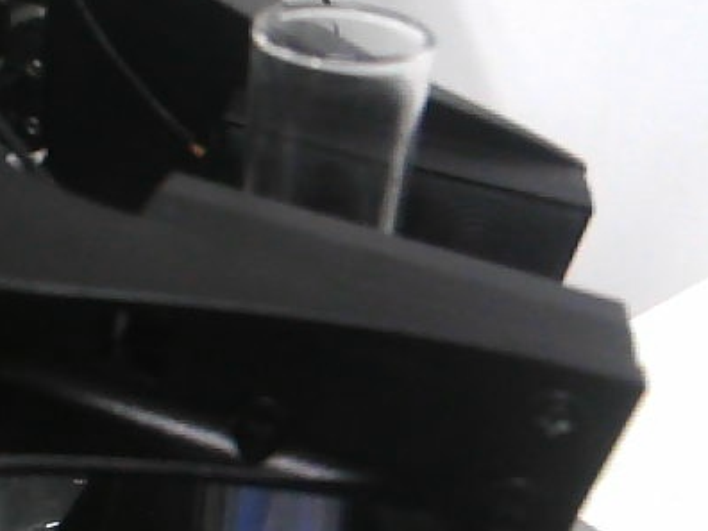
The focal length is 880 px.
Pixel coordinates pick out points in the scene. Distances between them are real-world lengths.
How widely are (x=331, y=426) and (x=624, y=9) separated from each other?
2.389ft

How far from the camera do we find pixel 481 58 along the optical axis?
83.8cm

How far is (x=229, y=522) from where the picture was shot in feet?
0.32

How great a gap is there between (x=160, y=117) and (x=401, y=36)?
8.4 centimetres

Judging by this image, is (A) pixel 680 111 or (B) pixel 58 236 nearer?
(B) pixel 58 236

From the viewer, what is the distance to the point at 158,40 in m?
0.16

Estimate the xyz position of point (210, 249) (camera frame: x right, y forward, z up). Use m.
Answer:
(-0.011, 0.068, 0.001)

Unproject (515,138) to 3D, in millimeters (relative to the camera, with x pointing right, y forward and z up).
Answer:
(29, 159, 23)

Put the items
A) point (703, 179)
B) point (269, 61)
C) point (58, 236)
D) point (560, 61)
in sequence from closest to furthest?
point (58, 236)
point (269, 61)
point (703, 179)
point (560, 61)

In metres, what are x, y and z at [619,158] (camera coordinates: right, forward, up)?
(0.221, 0.758, 0.090)

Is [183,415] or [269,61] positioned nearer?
[183,415]

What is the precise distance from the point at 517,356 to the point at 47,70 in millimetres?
138

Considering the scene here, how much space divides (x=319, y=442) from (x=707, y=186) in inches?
27.62

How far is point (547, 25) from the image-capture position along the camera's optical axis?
0.78 metres

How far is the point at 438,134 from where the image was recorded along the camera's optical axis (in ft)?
0.50

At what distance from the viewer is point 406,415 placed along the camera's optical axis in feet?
0.22

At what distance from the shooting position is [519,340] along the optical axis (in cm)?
6.6

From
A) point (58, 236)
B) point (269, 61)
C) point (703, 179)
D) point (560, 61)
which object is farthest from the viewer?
point (560, 61)

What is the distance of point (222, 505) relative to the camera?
97 mm

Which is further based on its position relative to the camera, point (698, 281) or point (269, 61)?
point (698, 281)

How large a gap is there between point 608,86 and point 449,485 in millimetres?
730

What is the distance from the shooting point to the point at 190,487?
0.317 ft

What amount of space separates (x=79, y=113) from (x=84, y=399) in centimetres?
12.1
